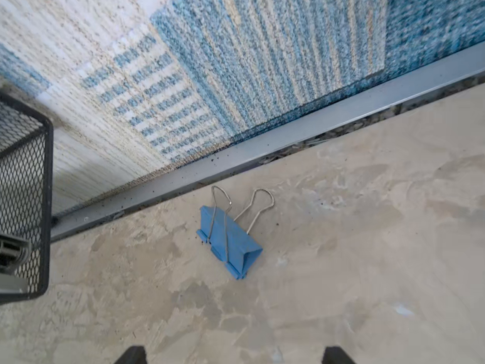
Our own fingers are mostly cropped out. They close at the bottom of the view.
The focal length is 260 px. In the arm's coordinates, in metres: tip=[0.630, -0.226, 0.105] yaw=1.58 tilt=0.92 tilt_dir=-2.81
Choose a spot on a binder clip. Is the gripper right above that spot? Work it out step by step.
Binder clip: at (234, 246)
Going straight down, the gripper lands at: (283, 345)
Error right in the picture ≈ -0.025 m
Error up in the picture ≈ 0.056 m
Picture right, in the arm's axes = (cos(yaw), sin(yaw)) = (cos(1.58), sin(1.58)) = (-0.009, 1.000)
Picture up, in the arm's axes = (-sin(yaw), cos(yaw)) = (-1.000, -0.009)
Move = error right * picture right + error up * picture up = -0.025 * (-0.009, 1.000) + 0.056 * (-1.000, -0.009) = (-0.056, -0.026) m
Goal = tip + move = (0.630, -0.226) + (-0.056, -0.026) = (0.574, -0.252) m
Distance to move = sqrt((-0.056)^2 + (-0.026)^2) = 0.062 m
Lined up (within 0.02 m)? 0.062 >= 0.02, so no
